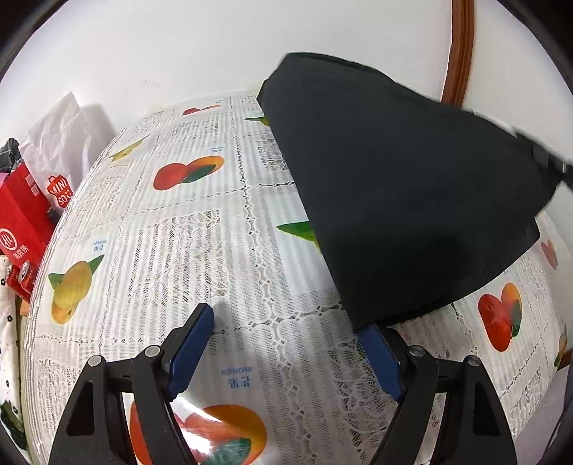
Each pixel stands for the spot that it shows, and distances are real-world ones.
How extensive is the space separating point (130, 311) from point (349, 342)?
137 millimetres

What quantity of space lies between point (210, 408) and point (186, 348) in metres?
0.041

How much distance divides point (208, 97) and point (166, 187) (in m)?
0.340

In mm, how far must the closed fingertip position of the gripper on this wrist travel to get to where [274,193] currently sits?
95

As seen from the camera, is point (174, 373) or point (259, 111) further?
point (259, 111)

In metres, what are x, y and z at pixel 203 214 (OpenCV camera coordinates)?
(-0.063, -0.026, 0.166)

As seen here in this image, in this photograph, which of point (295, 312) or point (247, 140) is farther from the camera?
point (247, 140)

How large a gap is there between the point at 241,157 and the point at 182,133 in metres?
0.139

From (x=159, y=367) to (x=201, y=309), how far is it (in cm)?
4.1

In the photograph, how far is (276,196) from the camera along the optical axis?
17.8 centimetres

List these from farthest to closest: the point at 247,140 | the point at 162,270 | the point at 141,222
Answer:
the point at 247,140 > the point at 141,222 > the point at 162,270

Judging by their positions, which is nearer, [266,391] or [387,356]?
[387,356]

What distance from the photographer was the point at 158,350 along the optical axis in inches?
2.72

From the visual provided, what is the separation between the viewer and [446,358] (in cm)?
9.4

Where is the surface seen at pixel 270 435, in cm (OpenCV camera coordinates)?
(-0.6, 9.1, 7.8)

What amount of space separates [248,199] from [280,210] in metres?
0.030

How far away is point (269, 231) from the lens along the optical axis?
155mm

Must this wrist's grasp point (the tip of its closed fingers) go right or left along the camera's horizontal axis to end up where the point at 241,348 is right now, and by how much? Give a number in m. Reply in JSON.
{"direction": "left", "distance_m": 0.022}

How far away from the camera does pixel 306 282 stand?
0.130 meters

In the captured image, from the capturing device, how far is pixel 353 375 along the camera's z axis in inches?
3.77

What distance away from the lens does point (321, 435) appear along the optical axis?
0.252 feet

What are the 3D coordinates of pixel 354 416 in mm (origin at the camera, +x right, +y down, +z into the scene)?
(35, 84, 82)

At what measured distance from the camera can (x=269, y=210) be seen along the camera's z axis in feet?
0.549

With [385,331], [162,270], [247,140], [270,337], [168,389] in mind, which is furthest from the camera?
[247,140]

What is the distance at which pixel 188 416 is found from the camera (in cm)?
8.0

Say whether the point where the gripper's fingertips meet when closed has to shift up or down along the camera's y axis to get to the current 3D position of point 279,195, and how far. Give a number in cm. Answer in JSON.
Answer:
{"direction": "up", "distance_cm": 7.8}

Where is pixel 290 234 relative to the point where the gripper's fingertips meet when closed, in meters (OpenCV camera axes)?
(0.005, -0.044, 0.023)
